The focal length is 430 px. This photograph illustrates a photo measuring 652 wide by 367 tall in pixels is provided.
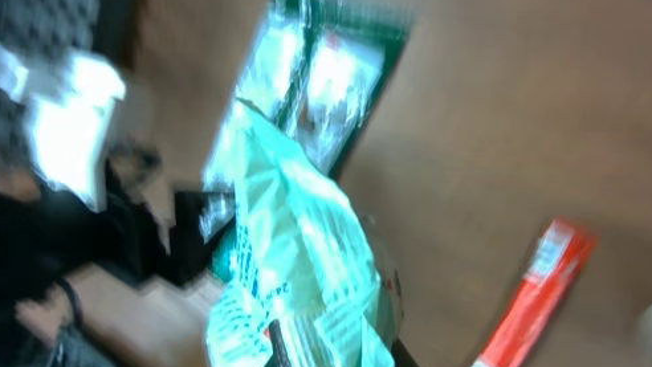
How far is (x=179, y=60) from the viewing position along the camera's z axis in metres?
0.47

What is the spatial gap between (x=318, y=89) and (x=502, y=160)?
0.17 metres

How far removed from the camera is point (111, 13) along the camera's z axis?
49.0 centimetres

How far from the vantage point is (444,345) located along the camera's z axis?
34.3 centimetres

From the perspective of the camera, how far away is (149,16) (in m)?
0.49

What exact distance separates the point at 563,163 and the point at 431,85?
0.12m

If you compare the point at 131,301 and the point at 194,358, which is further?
the point at 131,301

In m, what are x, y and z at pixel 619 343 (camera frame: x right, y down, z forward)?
(0.207, 0.113, 0.288)

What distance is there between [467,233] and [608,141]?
119mm

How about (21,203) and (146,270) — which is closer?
(21,203)

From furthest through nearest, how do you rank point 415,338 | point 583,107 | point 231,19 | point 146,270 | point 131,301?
point 131,301
point 231,19
point 415,338
point 583,107
point 146,270

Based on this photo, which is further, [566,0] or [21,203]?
[566,0]

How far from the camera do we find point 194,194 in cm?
26.3

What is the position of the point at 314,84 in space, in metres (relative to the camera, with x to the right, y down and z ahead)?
(-0.010, -0.090, 0.395)

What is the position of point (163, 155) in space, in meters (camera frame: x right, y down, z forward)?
(-0.179, -0.030, 0.484)

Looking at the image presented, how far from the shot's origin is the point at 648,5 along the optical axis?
284mm

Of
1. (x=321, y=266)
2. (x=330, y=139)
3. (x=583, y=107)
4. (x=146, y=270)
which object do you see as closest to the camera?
(x=321, y=266)

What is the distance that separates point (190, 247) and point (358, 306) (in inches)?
8.22

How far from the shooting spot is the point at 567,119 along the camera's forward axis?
0.30 meters

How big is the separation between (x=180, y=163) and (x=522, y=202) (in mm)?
343

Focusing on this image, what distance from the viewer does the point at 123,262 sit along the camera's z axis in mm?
268

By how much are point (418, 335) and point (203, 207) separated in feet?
0.69

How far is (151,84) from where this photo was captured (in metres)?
0.49
